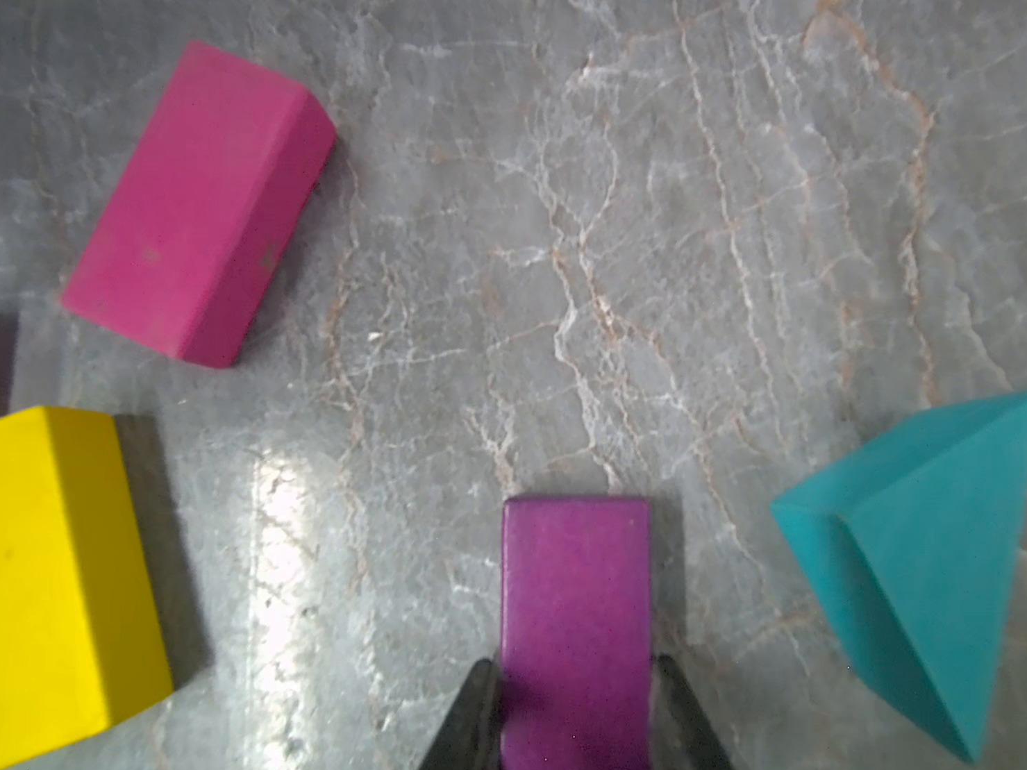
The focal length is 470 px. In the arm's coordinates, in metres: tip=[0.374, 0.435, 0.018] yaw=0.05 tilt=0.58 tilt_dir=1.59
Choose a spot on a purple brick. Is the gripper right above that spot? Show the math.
Purple brick: at (573, 578)
Spot straight below the gripper: (575, 681)
Error right in the picture ≈ -0.001 m
Error up in the picture ≈ 0.021 m
Picture right, in the arm's axes = (cos(yaw), sin(yaw)) = (cos(0.05), sin(0.05)) = (0.999, 0.050)
Picture up, in the arm's axes = (-sin(yaw), cos(yaw)) = (-0.050, 0.999)
Move = error right × picture right + error up × picture up = -0.001 × (0.999, 0.050) + 0.021 × (-0.050, 0.999) = (-0.002, 0.021) m
New position = tip + move = (0.374, 0.435) + (-0.002, 0.021) = (0.372, 0.456) m
Length of the move = √((-0.002)² + 0.021²) = 0.021 m
Lined up (within 0.02 m)? 0.021 ≥ 0.02, so no
